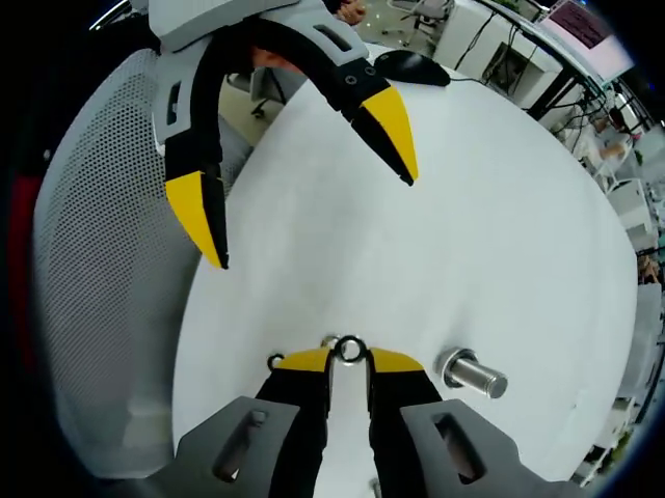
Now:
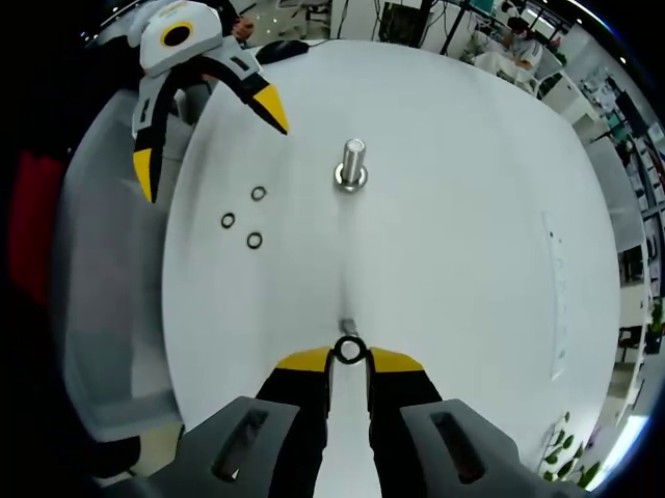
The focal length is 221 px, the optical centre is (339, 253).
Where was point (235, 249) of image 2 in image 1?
hidden
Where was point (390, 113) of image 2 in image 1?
[525, 257]
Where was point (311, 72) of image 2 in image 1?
[450, 128]
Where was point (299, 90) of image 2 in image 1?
[433, 160]
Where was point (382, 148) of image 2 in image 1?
[501, 320]
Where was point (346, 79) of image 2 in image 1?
[492, 167]
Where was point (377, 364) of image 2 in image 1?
on the gripper
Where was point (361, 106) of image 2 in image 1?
[502, 233]
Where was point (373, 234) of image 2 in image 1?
hidden
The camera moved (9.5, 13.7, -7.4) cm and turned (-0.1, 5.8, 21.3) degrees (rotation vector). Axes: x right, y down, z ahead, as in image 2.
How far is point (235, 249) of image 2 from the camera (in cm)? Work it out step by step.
In image 1: hidden, so can't triangulate
Estimated depth: about 21.6 cm
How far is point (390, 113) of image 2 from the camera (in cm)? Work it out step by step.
In image 1: (525, 257)
Lens distortion: too large to triangulate
Estimated depth: about 26.6 cm
